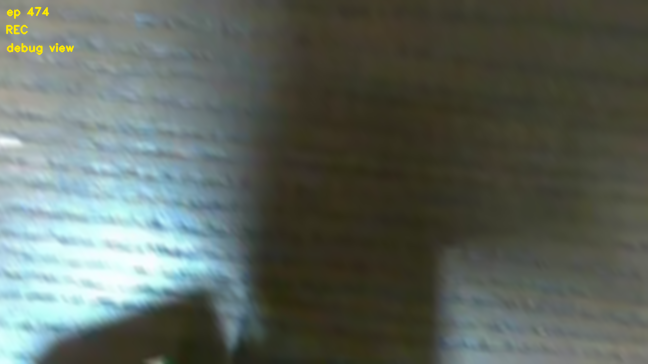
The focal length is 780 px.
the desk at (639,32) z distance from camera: 4.6 inches
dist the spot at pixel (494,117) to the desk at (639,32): 1.0 inches
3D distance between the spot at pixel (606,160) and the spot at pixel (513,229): 0.7 inches
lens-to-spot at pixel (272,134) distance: 4.7 inches
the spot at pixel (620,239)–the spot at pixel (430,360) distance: 1.4 inches
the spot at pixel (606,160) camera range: 4.7 inches
